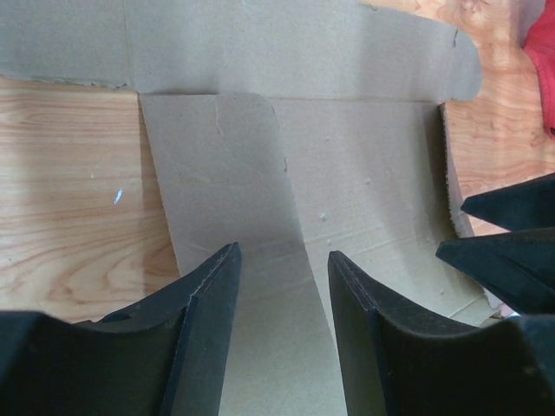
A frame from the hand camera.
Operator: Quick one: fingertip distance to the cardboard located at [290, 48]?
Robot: roughly 12 centimeters
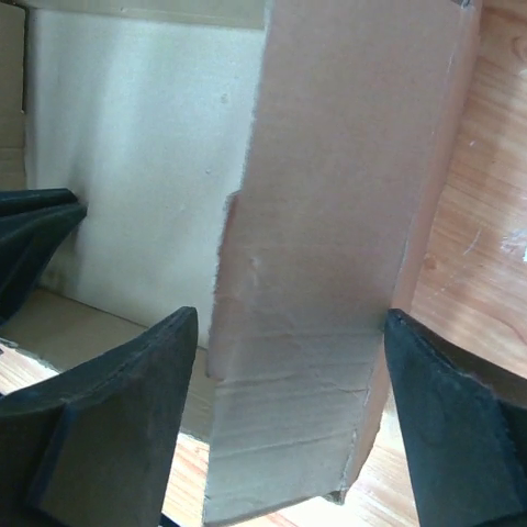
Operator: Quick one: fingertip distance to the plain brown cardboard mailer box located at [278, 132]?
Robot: roughly 6 centimeters
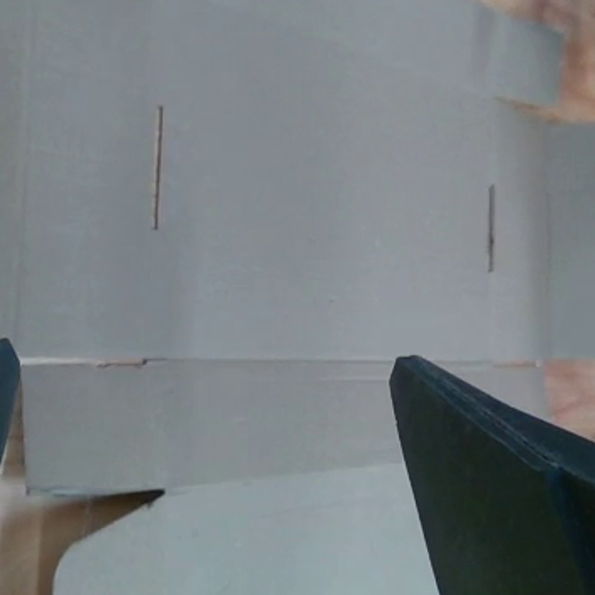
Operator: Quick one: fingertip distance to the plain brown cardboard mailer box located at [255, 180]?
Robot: roughly 21 centimeters
